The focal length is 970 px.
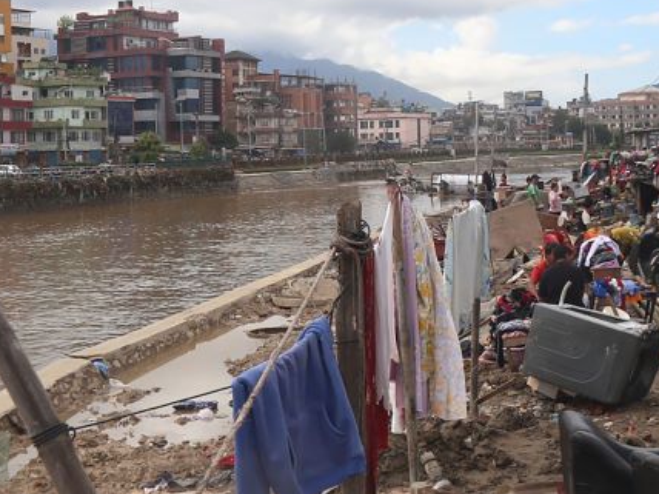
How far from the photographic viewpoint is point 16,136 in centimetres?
6992

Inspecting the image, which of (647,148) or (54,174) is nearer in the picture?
(647,148)

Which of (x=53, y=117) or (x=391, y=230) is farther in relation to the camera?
(x=53, y=117)

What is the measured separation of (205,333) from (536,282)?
705 centimetres

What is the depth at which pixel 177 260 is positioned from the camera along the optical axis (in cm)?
3067

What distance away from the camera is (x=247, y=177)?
240ft

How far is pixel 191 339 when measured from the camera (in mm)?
15504

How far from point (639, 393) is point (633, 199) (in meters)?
19.7

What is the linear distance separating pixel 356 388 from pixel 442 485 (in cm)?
283

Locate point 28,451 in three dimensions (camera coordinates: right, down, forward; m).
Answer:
(-3.02, 2.04, 9.96)

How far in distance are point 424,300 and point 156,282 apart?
20.5 metres

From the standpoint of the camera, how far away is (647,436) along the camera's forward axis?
7262mm

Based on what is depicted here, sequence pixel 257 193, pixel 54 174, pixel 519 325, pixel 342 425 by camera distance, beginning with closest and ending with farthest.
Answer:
pixel 342 425, pixel 519 325, pixel 54 174, pixel 257 193

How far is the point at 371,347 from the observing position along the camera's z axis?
459cm

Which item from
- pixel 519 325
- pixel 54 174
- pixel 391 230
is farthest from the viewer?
pixel 54 174

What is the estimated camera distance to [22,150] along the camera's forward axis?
229 feet

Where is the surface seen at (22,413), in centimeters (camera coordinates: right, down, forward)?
(-85, 45, 273)

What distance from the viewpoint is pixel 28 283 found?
83.7 ft

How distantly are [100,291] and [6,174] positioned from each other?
1345 inches

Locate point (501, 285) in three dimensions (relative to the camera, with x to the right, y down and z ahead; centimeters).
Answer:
(295, 64, 1679)

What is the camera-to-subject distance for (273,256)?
3156cm

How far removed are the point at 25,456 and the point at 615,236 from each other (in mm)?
10468
